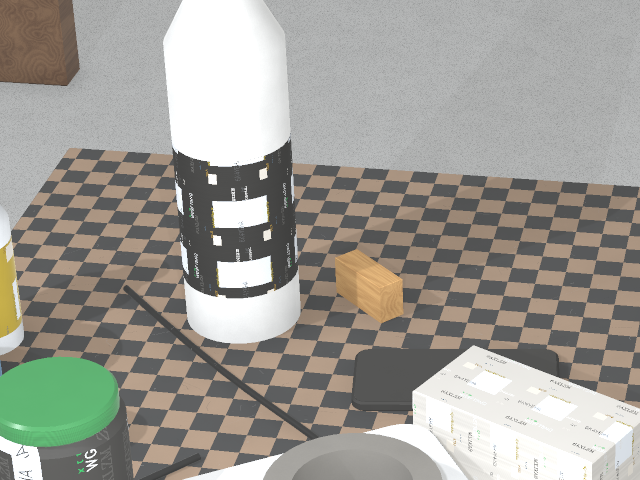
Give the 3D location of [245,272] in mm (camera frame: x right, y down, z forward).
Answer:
(-55, 24, 1612)

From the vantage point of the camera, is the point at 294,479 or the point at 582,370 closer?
the point at 294,479

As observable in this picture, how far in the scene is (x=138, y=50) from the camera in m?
4.01

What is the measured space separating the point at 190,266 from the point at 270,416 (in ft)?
0.47

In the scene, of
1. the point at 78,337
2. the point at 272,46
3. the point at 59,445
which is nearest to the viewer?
the point at 59,445

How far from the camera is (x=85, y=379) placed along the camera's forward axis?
136.5 cm

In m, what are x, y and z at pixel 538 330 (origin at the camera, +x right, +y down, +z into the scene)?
(0.165, 0.068, 1.640)

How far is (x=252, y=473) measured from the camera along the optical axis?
4.567ft

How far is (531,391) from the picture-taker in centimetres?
143.0

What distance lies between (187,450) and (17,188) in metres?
2.09

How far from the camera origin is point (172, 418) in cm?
156.0

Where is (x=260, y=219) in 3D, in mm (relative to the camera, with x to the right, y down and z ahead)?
(-44, -15, 1594)

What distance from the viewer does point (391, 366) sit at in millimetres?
1591

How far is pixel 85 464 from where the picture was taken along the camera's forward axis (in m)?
1.33

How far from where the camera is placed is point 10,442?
52.58 inches

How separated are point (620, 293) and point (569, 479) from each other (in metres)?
0.33

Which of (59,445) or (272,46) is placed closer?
(59,445)

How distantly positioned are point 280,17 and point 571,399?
2.76m

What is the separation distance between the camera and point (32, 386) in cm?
136.1

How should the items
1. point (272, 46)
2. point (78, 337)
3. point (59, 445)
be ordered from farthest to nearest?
point (78, 337) > point (272, 46) > point (59, 445)

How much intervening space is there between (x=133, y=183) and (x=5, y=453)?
567mm

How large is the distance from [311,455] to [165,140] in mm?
2361
